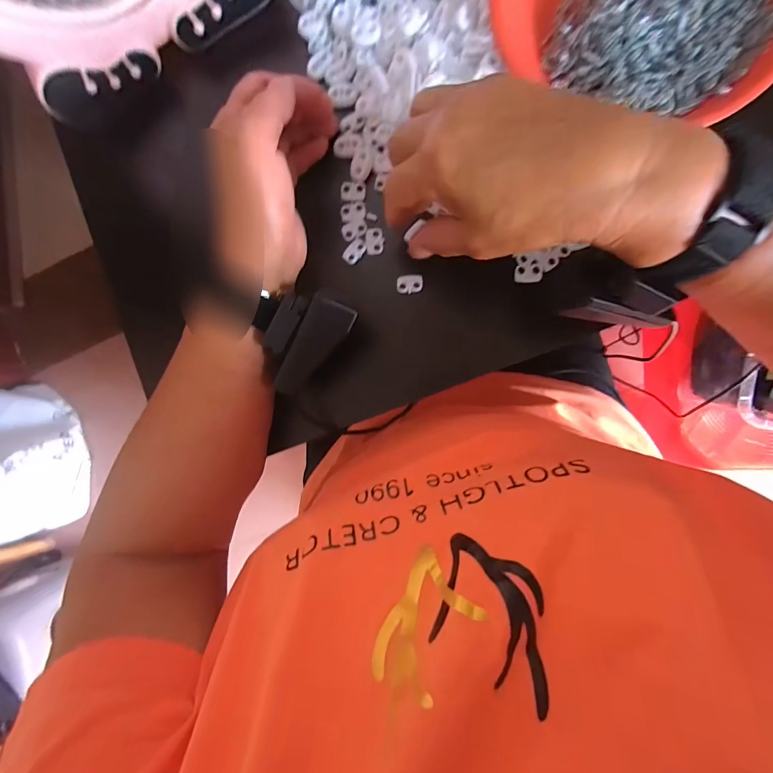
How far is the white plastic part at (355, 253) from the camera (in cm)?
28.5
